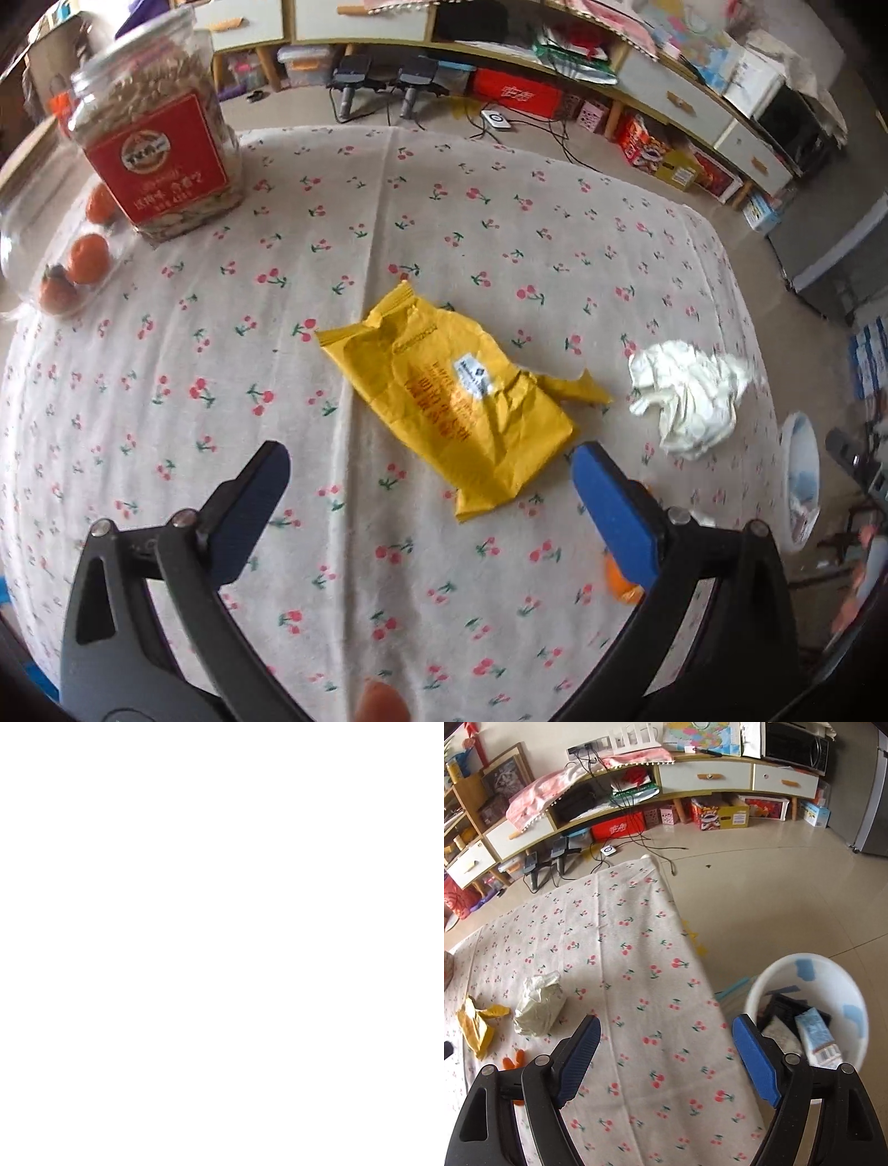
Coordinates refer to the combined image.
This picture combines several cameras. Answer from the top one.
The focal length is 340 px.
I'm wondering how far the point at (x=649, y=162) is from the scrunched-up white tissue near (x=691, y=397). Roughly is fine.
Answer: Just about 1082 millimeters.
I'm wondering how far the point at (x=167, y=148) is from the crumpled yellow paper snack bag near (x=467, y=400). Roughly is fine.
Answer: Just about 218 millimeters.
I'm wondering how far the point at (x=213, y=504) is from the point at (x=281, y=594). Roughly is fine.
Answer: Just about 96 millimeters.
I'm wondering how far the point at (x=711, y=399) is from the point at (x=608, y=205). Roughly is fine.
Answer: Just about 186 millimeters.
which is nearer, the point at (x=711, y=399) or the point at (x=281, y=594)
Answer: The point at (x=281, y=594).
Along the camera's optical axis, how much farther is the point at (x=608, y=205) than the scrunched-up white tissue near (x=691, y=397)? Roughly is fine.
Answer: Estimated 92 millimeters.
